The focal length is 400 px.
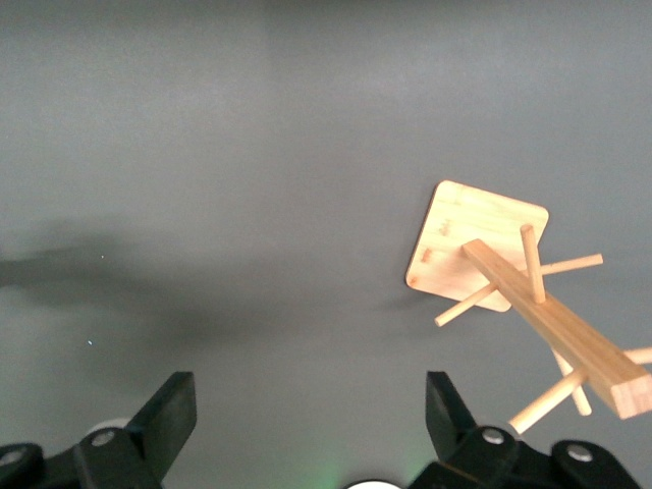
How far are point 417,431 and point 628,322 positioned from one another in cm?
36.4

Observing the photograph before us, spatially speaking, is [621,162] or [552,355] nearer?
[621,162]

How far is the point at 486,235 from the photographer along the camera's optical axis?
21.54 inches

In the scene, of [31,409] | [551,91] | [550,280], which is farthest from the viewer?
[31,409]

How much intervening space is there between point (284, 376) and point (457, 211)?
36.8 cm

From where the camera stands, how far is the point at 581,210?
0.544 meters

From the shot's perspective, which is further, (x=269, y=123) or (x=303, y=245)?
(x=303, y=245)

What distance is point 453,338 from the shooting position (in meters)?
0.603

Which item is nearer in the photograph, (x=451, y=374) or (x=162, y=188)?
(x=162, y=188)

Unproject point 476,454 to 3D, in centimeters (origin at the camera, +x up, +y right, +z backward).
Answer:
(-5.2, 3.7, -9.7)

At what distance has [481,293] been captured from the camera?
1.444ft

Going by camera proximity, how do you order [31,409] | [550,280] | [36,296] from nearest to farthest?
[550,280]
[36,296]
[31,409]

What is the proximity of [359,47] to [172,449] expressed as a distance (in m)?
0.500

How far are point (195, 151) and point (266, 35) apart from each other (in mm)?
180

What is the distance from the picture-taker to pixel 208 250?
0.581 m

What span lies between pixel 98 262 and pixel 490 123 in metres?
0.598

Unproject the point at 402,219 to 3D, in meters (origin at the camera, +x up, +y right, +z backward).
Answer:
(0.037, 0.105, -0.558)

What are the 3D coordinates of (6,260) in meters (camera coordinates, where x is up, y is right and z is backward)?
(-0.022, -0.494, -0.598)

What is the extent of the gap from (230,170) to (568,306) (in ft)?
1.745

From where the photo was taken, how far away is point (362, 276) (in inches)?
22.92

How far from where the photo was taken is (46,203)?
573mm

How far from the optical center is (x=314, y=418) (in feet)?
2.134

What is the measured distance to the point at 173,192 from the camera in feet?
1.840
